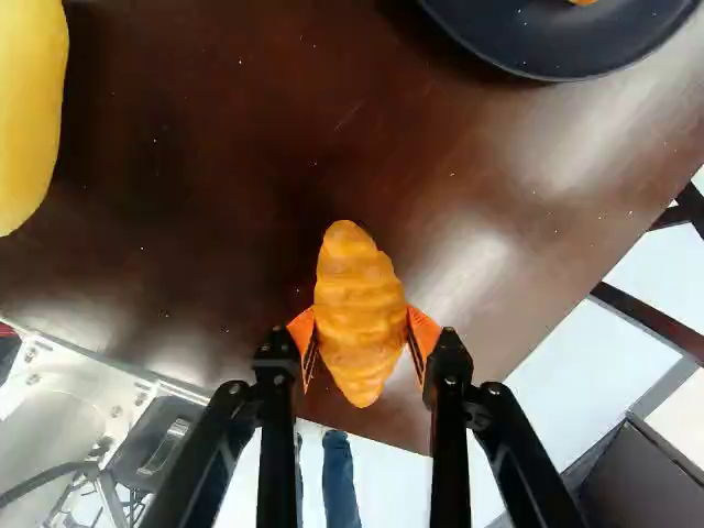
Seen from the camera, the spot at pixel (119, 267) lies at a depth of 159 mm.
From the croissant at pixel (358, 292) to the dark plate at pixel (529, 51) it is 166 mm.
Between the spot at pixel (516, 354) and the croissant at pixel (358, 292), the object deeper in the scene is the spot at pixel (516, 354).
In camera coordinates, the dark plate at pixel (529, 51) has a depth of 142 mm.
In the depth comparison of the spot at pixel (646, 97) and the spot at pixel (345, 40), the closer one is the spot at pixel (345, 40).
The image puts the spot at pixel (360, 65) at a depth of 140 mm.
